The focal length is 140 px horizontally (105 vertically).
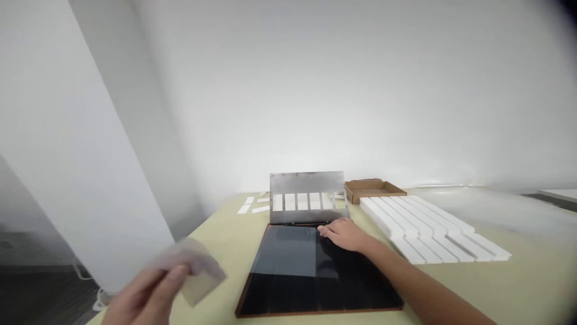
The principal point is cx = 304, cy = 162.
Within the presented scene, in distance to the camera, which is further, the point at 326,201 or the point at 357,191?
the point at 357,191

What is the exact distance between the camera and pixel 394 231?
42.9cm

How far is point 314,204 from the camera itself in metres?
0.527

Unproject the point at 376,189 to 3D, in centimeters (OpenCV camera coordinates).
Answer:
(41.8, 21.1, 82.5)

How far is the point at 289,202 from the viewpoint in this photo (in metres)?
0.529

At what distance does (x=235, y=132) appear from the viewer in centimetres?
88.2

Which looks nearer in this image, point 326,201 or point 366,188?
point 326,201

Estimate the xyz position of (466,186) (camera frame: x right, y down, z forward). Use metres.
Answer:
(0.924, 0.189, 0.807)

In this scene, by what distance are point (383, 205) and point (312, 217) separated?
0.963 ft

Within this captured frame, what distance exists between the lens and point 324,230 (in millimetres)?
370

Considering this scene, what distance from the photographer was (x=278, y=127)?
1108 mm

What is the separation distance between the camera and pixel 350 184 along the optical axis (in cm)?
77.9

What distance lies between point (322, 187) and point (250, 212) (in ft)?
1.178

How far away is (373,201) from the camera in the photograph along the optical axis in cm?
60.1

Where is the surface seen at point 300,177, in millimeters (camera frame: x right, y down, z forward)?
(-13, 79, 548)

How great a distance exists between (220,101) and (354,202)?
100.5cm

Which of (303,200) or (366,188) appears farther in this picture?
(366,188)

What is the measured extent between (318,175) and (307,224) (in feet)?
0.763

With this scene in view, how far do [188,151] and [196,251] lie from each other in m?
0.718

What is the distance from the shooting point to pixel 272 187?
1.790 feet

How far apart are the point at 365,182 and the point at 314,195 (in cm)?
39.6
